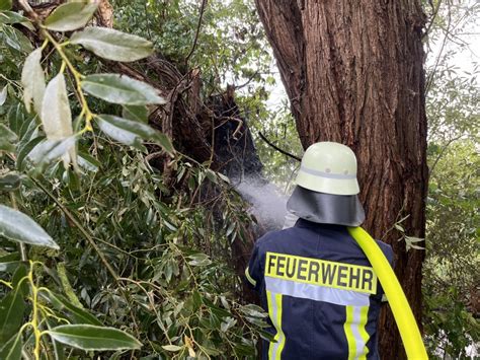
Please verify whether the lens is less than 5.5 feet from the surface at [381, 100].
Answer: Nope.
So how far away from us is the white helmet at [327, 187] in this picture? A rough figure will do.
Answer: I'd estimate 10 feet.
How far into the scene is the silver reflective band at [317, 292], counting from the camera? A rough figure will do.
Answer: 10 feet, roughly.
